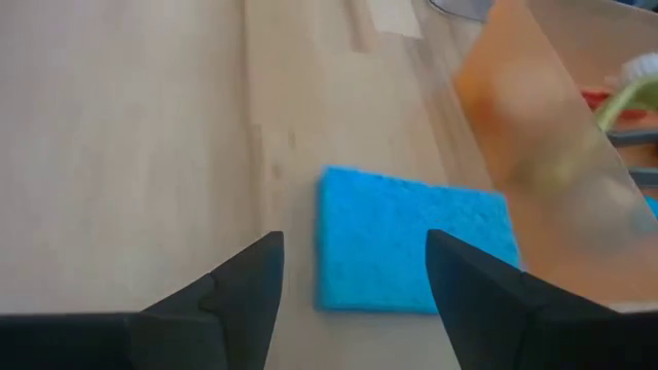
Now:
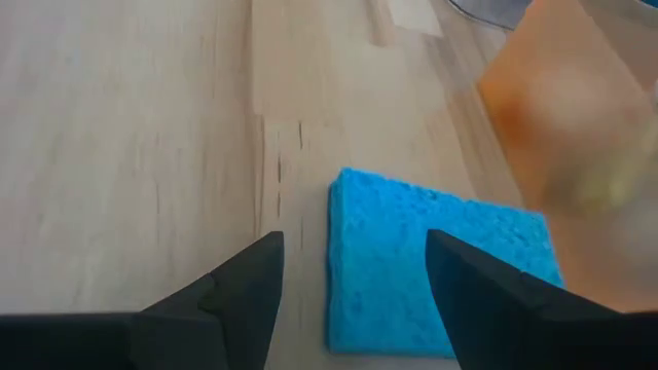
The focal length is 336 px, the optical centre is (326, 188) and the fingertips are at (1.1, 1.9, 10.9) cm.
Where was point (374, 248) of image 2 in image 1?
[353, 230]
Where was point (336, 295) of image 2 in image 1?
[323, 266]
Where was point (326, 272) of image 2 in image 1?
[315, 249]
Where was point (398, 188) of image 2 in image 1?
[373, 180]
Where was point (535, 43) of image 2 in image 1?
[497, 45]
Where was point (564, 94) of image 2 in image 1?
[523, 89]
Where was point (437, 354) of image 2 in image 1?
[415, 312]
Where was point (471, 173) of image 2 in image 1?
[445, 162]
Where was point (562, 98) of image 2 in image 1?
[522, 92]
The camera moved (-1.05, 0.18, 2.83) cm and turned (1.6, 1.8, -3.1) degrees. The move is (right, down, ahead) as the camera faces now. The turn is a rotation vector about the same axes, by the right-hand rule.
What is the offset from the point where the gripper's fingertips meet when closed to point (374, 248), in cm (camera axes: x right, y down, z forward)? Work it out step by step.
Match in image 1: (353, 230)
Lens distortion: small
Corrected for the turn = (353, 230) rotated by (-1.6, -1.8, 3.1) degrees = (340, 241)
Disparity in x = 340 - 374 = -34 px
Pixels from centre = 340 - 326 = 14 px
Depth = (focal length * move right - pixels from centre * move ahead) / disparity = (336 * (-1.05) - 14 * 2.83) / (-34) = (-352.8 - 39.62) / (-34) = -392.42 / (-34) = 11.5 cm
Right of the camera = (x - centre x) * depth / focal length = (374 - 326) * 11.5 / 336 = 1.6 cm
Down from the camera = (y - centre y) * depth / focal length = (248 - 188) * 11.5 / 336 = 2.1 cm
From the fingertips = (right, down, depth) - fingertips = (1.6, 2.1, 11.5) - (1.1, 1.9, 10.9) = (0.5, 0.2, 0.6) cm
Between the fingers? maybe
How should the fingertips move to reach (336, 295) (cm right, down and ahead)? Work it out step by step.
Match in image 1: (323, 266)
Lens distortion: small
Corrected for the turn = (323, 266) rotated by (-1.6, -1.8, 3.1) degrees = (308, 275)
Disparity in x = 308 - 336 = -28 px
Pixels from centre = 308 - 326 = -18 px
Depth = (focal length * move right - pixels from centre * move ahead) / disparity = (336 * (-1.05) - (-18) * 2.83) / (-28) = (-352.8 - (-50.94)) / (-28) = -301.86 / (-28) = 10.8 cm
Right of the camera = (x - centre x) * depth / focal length = (336 - 326) * 10.8 / 336 = 0.3 cm
Down from the camera = (y - centre y) * depth / focal length = (295 - 188) * 10.8 / 336 = 3.4 cm
From the fingertips = (right, down, depth) - fingertips = (0.3, 3.4, 10.8) - (1.1, 1.9, 10.9) = (-0.8, 1.5, -0.1) cm
Between the fingers? maybe
